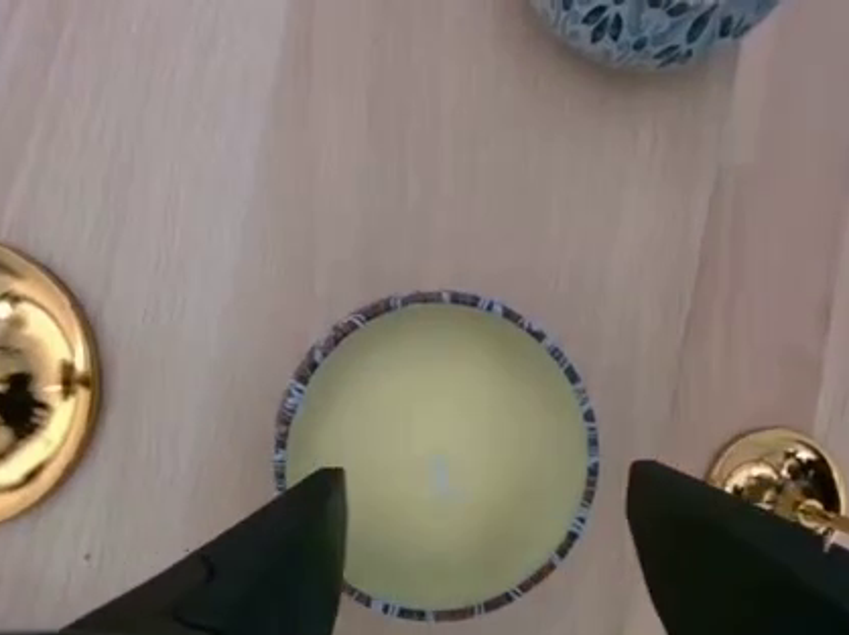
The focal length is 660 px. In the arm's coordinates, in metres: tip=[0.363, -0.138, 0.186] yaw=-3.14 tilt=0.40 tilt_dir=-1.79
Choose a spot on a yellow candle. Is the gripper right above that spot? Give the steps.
Yellow candle: at (437, 451)
Going straight down, the gripper lands at: (466, 474)
Gap right in the image: about -0.006 m
Gap up in the image: about 0.004 m
Image right, in the arm's axes = (cos(yaw), sin(yaw)) = (cos(-3.14), sin(-3.14)) = (-1.000, -0.002)
Image up, in the arm's axes = (-sin(yaw), cos(yaw)) = (0.002, -1.000)
Move = gap right * image right + gap up * image up = -0.006 * (-1.000, -0.002) + 0.004 * (0.002, -1.000) = (0.006, -0.004) m
New position = tip + move = (0.363, -0.138) + (0.006, -0.004) = (0.369, -0.142) m
Length of the move = sqrt(0.006^2 + (-0.004)^2) = 0.007 m
Lined up (within 0.02 m)? 0.007 < 0.02, so yes
